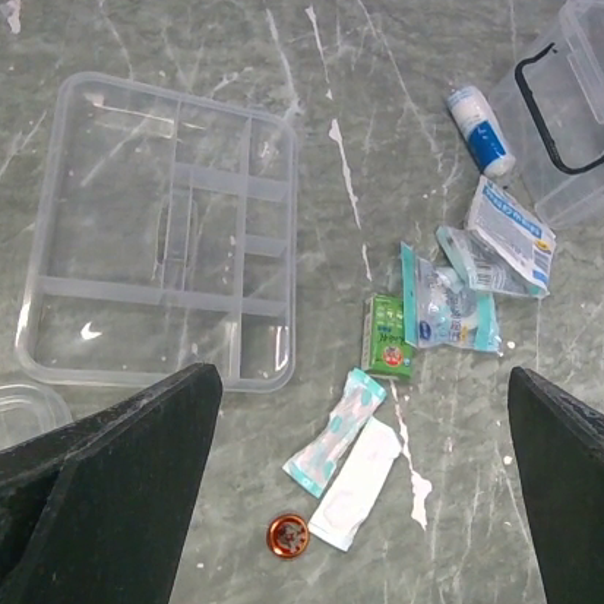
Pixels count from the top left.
### From the camera, how far is the loose packets at pixel [470, 280]? (in centimetres)
43.8 cm

### need width of the small red cap at pixel [287, 537]
(in centimetres)
2.6 cm

### Find the distance between the small red cap at pixel [287, 537] and the camera. (in centimetres)
35.2 cm

### Distance, the loose packets at pixel [470, 280] to the black handle at pixel [538, 114]? (in centimetres)
15.5 cm

